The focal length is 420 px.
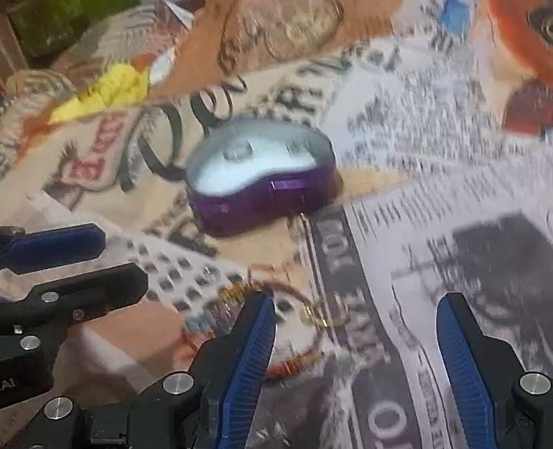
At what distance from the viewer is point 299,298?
0.752ft

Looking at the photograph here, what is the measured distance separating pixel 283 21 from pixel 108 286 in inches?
22.12

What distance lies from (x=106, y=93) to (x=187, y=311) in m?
0.55

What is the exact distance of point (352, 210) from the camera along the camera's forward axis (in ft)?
0.89

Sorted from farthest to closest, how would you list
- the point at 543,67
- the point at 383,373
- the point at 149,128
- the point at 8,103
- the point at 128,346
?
the point at 8,103 → the point at 543,67 → the point at 149,128 → the point at 128,346 → the point at 383,373

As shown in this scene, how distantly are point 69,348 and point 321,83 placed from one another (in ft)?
0.97

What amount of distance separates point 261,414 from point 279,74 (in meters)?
0.35

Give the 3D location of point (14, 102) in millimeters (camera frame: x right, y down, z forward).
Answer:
(-694, -293, 891)

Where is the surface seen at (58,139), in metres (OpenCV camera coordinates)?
(-0.255, -0.091, 0.426)

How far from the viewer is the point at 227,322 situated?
216mm

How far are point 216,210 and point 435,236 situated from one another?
0.14m

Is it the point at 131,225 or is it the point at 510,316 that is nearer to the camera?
the point at 510,316

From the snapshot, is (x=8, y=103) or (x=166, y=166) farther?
(x=8, y=103)

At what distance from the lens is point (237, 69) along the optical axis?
605 millimetres

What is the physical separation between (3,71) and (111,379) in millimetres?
1922

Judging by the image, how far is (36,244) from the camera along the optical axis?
0.573 feet

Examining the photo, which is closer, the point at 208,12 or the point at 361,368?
the point at 361,368

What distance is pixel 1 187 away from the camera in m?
0.43

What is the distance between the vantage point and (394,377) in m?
0.17

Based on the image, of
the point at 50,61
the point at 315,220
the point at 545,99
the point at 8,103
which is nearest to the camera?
the point at 315,220

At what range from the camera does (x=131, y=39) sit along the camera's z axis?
1.02 meters

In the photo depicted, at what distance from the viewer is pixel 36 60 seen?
1.56 metres

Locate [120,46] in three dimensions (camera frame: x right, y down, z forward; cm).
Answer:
(-45.1, -47.8, 102.5)
